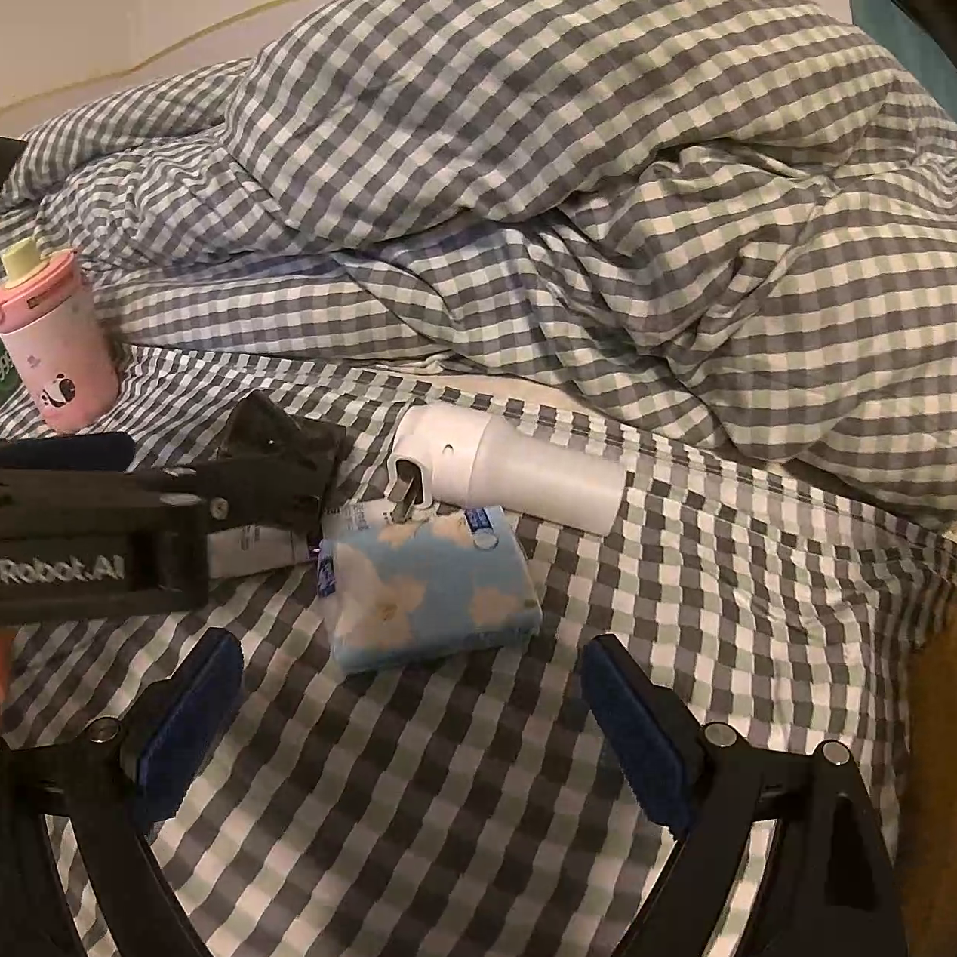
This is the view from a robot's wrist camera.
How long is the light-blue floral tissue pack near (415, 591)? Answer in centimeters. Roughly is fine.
It's 7 cm long.

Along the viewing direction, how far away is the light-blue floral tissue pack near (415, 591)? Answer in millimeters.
Around 156 mm.

